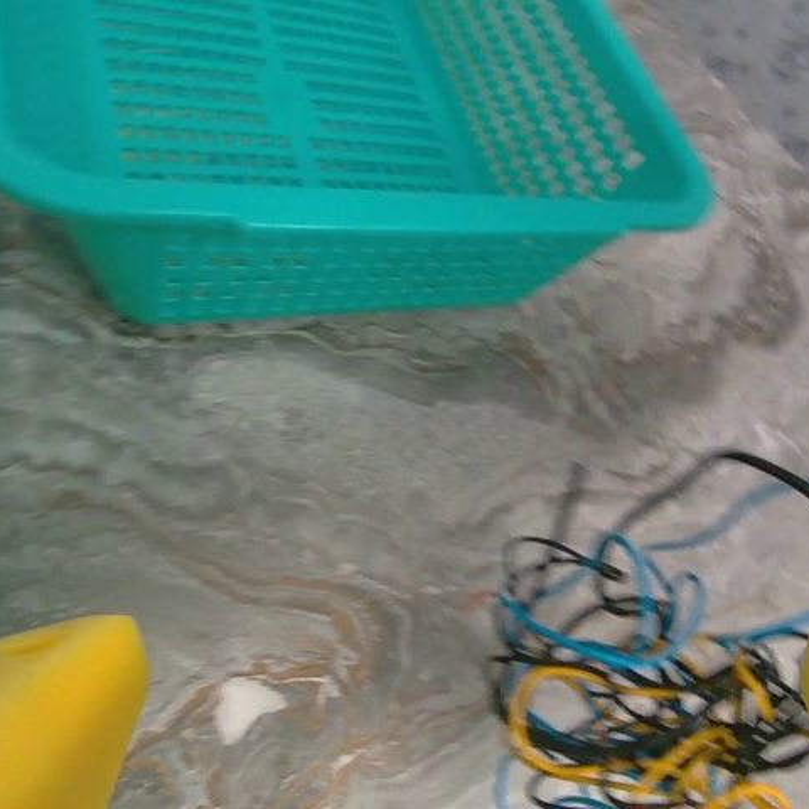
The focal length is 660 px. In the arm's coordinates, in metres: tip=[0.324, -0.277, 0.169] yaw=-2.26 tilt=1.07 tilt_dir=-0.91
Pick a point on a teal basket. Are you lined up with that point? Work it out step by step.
Teal basket: at (243, 159)
Going straight down, the gripper lands at: (292, 755)
Error right in the image ≈ -0.064 m
Error up in the image ≈ 0.253 m
Image right, in the arm's axes = (cos(yaw), sin(yaw)) = (cos(-2.26), sin(-2.26)) = (-0.636, -0.772)
Image up, in the arm's axes = (-sin(yaw), cos(yaw)) = (0.772, -0.636)
Move = error right * image right + error up * image up = -0.064 * (-0.636, -0.772) + 0.253 * (0.772, -0.636) = (0.236, -0.111) m
New position = tip + move = (0.324, -0.277) + (0.236, -0.111) = (0.560, -0.388) m
Length of the move = sqrt(0.236^2 + (-0.111)^2) = 0.261 m
Lined up (within 0.02 m)? 0.261 >= 0.02, so no
